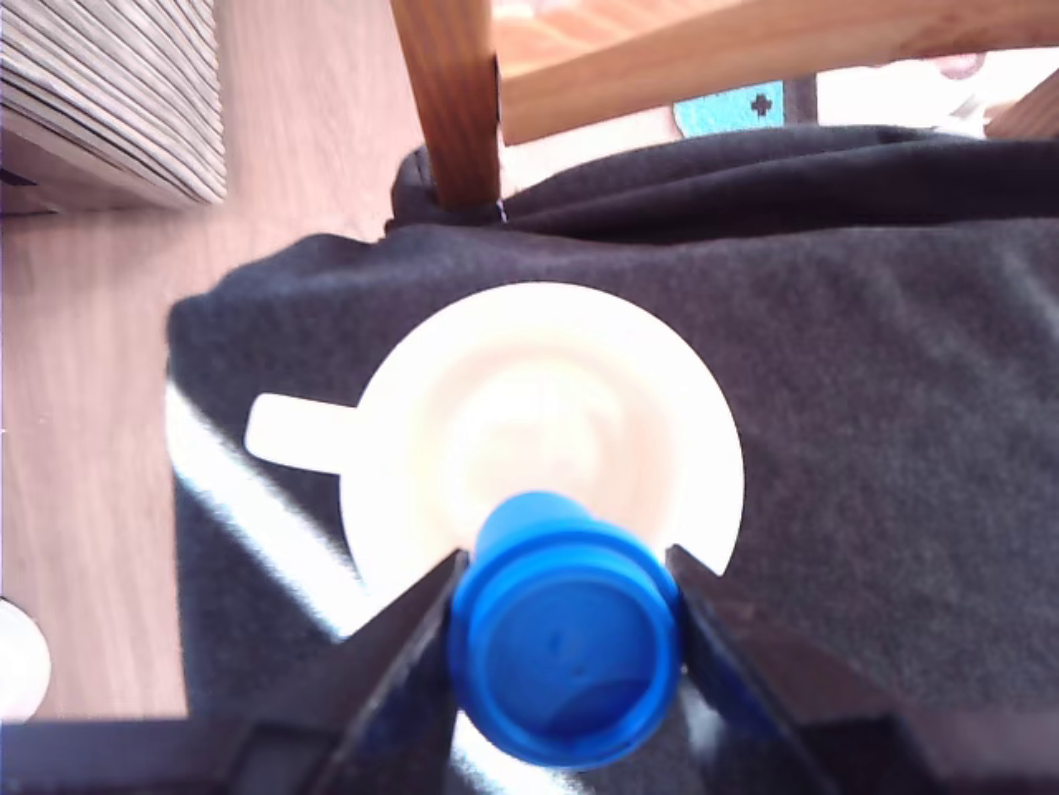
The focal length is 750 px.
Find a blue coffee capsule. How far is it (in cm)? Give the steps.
Pixel: (566, 633)
Endpoints: (516, 757), (614, 525)
Size in pixels = √((614 - 516)² + (757 - 525)²) = 252 px
Physical size ≈ 3.3 cm
Depth = focal length × physical size / size in pixels = 750 × 3.3 / 252 = 9.8 cm
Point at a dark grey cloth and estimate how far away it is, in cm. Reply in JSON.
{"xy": [861, 365], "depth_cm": 23.5}
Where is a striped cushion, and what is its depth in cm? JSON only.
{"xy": [108, 83], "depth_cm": 57.8}
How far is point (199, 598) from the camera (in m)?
0.229
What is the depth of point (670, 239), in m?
0.322
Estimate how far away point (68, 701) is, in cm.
79.2
